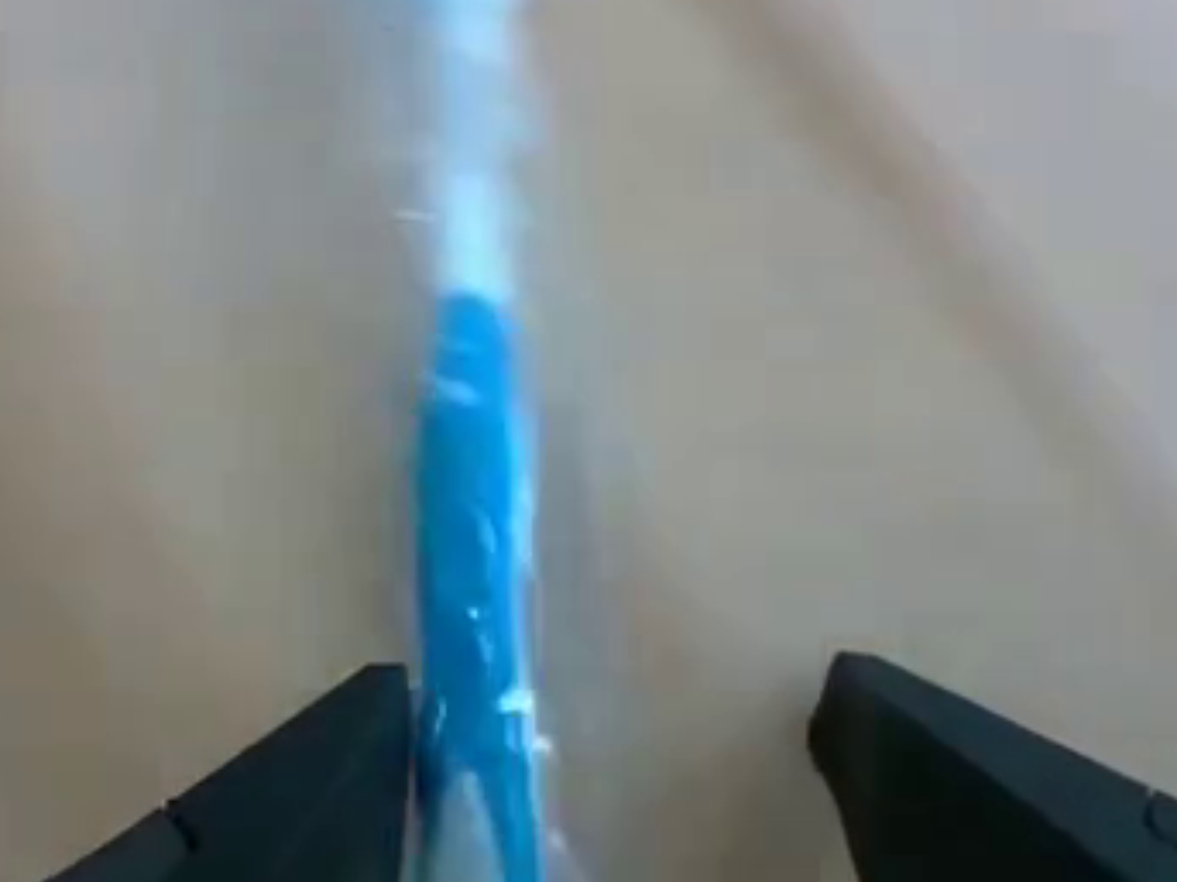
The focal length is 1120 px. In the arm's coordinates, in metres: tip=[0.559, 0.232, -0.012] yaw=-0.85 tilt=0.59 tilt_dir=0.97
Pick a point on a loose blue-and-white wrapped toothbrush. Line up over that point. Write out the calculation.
Loose blue-and-white wrapped toothbrush: at (471, 506)
Where the gripper would land: (646, 717)
Offset right in the picture ≈ -0.014 m
Offset up in the picture ≈ 0.018 m
Picture right, in the arm's axes = (cos(yaw), sin(yaw)) = (cos(-0.85), sin(-0.85)) = (0.660, -0.751)
Picture up, in the arm's axes = (-sin(yaw), cos(yaw)) = (0.751, 0.660)
Move = offset right * picture right + offset up * picture up = -0.014 * (0.660, -0.751) + 0.018 * (0.751, 0.660) = (0.004, 0.022) m
Goal = tip + move = (0.559, 0.232) + (0.004, 0.022) = (0.563, 0.254) m
Distance to move = sqrt(0.004^2 + 0.022^2) = 0.022 m
Lined up already (within 0.02 m)? 0.022 >= 0.02, so no
